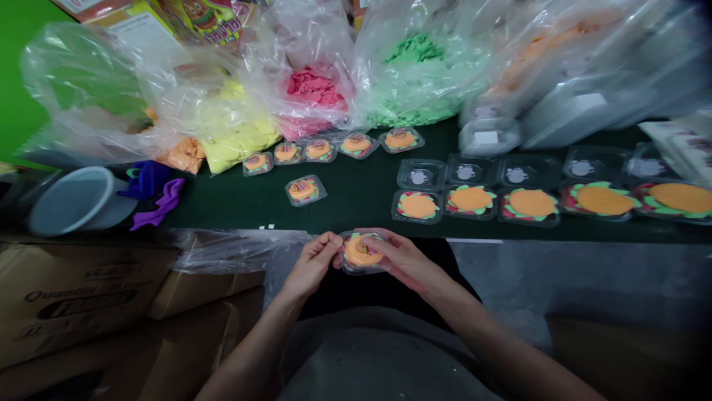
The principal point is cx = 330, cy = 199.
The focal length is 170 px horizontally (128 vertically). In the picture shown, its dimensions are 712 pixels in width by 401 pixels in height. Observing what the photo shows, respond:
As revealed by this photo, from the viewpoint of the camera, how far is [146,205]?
0.491 m

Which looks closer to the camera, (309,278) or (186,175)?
(309,278)

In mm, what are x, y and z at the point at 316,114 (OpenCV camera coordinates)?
(-31, -244, 373)

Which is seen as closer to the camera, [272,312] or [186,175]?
[272,312]

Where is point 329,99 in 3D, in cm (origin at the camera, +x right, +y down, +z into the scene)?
(-0.3, -34.4, 45.1)

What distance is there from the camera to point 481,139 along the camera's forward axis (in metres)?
0.348

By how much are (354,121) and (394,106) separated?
0.401ft

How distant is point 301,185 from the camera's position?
0.377m

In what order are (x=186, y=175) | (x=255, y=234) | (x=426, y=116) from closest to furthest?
(x=426, y=116) < (x=186, y=175) < (x=255, y=234)

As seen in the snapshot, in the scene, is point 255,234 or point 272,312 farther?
point 255,234

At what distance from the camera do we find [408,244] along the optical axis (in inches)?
10.71

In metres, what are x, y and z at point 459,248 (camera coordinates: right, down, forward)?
(0.710, 0.360, 0.952)

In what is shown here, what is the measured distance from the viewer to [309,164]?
0.468 metres

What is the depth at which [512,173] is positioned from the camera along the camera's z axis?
0.344 m

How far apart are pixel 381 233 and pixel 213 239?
0.709 metres

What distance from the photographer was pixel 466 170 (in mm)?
364

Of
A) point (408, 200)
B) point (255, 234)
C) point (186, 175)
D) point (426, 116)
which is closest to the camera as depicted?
point (408, 200)

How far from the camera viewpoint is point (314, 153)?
41.8cm

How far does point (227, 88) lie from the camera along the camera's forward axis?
551 millimetres

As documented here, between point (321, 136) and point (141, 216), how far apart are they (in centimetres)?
56.8

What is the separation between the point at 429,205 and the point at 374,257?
6.64 inches

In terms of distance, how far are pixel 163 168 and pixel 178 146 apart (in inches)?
4.03

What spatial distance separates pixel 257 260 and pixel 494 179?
2.679 ft
